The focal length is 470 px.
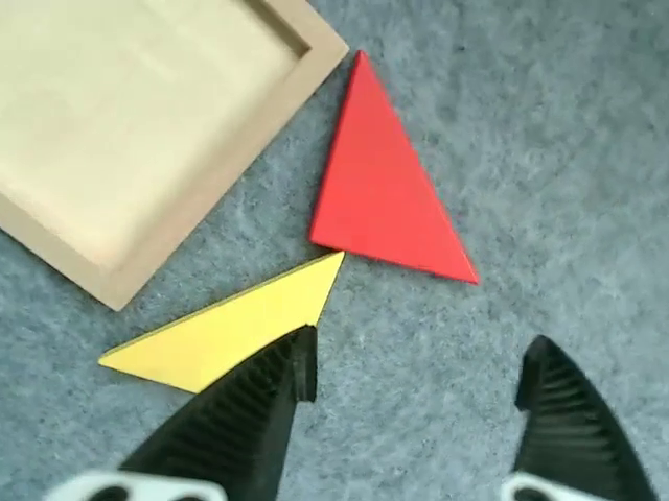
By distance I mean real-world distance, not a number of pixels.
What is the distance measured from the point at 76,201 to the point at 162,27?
0.064 m

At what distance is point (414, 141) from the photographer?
0.175m

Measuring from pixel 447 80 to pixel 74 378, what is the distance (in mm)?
174

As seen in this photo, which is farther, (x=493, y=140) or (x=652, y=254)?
(x=652, y=254)

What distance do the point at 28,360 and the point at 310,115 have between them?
5.25 inches

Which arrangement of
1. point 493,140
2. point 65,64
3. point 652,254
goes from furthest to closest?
1. point 652,254
2. point 493,140
3. point 65,64

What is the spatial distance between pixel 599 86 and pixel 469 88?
0.175ft

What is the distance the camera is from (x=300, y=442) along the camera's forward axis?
19.2cm

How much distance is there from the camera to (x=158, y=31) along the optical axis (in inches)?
5.99

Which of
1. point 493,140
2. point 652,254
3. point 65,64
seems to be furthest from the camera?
point 652,254

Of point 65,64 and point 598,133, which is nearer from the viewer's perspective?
point 65,64

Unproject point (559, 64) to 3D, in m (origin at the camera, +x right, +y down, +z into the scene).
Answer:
(0.081, -0.071, 0.179)

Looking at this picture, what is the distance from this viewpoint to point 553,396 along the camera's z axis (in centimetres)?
9.2

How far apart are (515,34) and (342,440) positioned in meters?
0.172

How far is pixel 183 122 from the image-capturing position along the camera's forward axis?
0.159m

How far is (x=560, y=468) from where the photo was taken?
0.255 feet

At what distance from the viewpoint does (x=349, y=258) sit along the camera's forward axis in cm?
17.9

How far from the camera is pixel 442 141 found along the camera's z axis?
0.580 feet

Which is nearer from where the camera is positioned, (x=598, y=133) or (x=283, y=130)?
(x=283, y=130)

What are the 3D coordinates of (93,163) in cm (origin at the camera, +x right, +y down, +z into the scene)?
(-8.3, -2.9, 15.6)

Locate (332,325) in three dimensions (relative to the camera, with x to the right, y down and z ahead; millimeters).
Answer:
(-5, 29, 184)

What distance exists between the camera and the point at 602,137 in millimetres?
188

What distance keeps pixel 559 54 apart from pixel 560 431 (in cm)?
14.8
